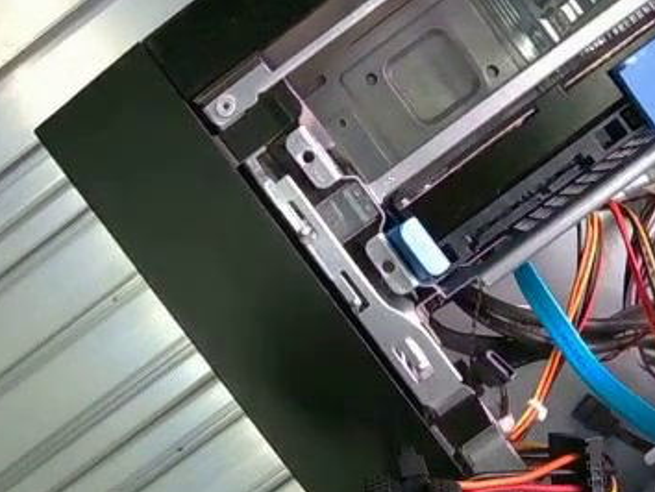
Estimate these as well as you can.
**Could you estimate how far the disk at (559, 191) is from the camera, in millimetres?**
~201 millimetres

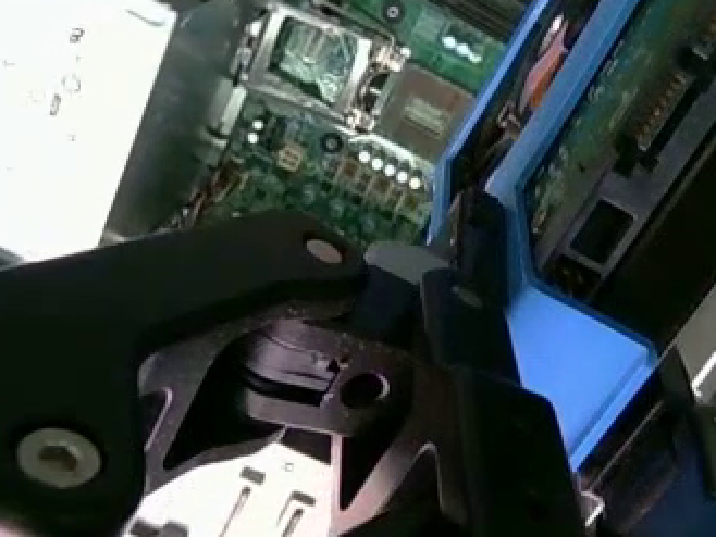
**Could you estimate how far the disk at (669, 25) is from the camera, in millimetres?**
~127 millimetres

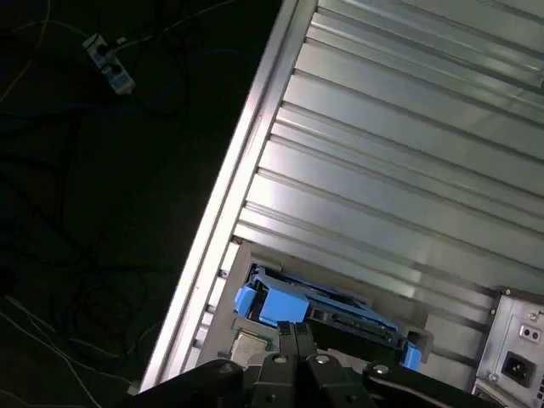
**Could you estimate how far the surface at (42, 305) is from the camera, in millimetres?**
~1165 millimetres

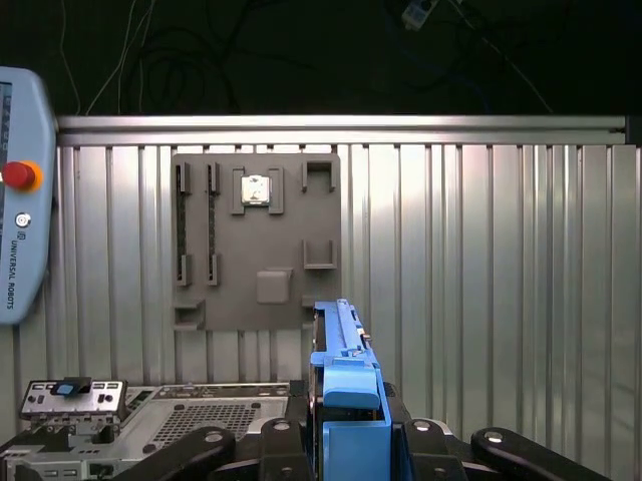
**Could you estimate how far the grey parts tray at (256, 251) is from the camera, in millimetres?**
~486 millimetres

